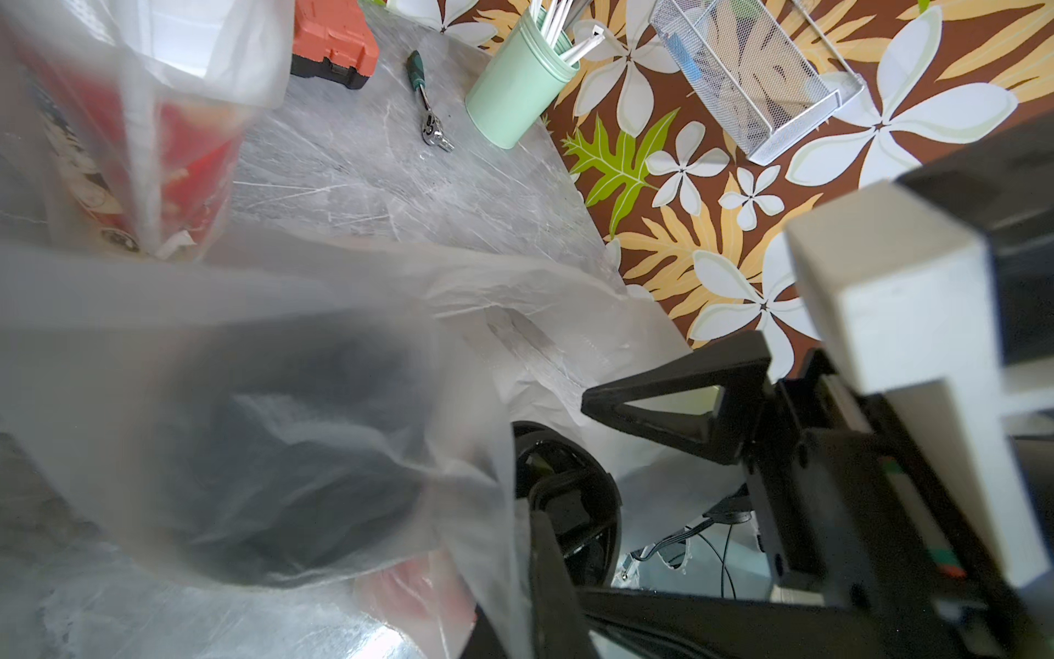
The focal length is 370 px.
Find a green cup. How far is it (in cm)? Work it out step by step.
Position in the image: (525, 76)
Edge pixels: (490, 61), (550, 103)
Apparent size = sqrt((550 - 490)^2 + (103 - 61)^2) = 73 px
True size ≈ 10.3 cm
Distance from the camera = focal length * true size / apparent size = 370 * 10.3 / 73 = 52.2 cm
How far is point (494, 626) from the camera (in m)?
0.06
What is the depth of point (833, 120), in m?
0.55
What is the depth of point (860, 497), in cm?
10.2
